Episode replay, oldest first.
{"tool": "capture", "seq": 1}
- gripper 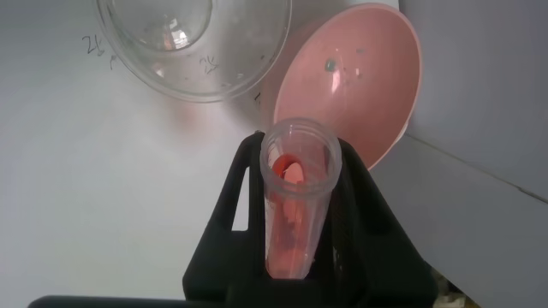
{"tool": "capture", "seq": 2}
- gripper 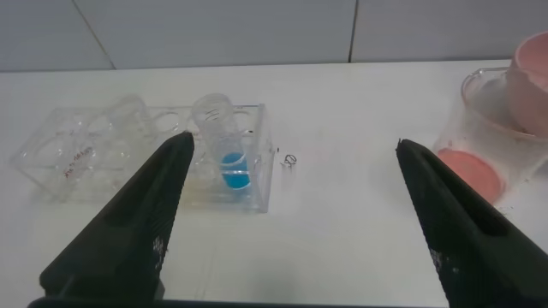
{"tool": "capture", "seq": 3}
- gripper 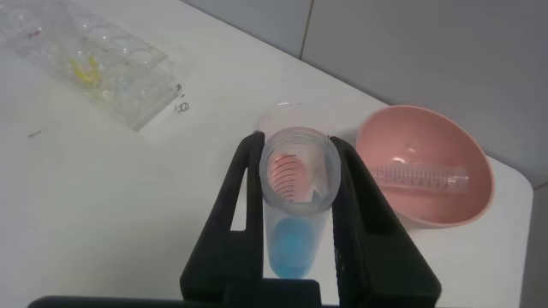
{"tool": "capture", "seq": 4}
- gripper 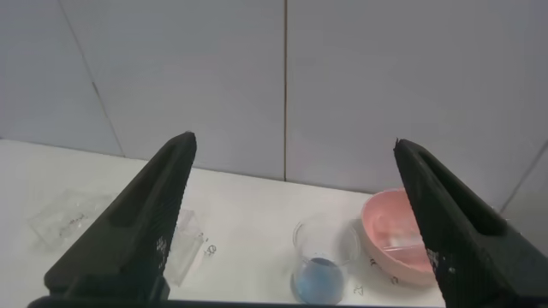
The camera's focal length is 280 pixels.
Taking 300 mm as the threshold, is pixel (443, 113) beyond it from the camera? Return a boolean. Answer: true
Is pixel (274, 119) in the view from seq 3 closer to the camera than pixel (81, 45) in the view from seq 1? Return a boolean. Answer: false
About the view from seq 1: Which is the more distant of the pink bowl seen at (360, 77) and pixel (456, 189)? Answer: pixel (456, 189)
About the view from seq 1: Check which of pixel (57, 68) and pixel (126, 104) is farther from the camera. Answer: pixel (126, 104)
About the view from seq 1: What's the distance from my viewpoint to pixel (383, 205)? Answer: approximately 86 mm
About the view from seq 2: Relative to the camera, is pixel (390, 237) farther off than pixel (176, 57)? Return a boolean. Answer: false
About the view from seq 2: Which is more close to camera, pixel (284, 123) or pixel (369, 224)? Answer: pixel (369, 224)
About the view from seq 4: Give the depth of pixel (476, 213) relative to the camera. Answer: approximately 83 mm
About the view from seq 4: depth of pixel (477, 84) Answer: approximately 390 mm
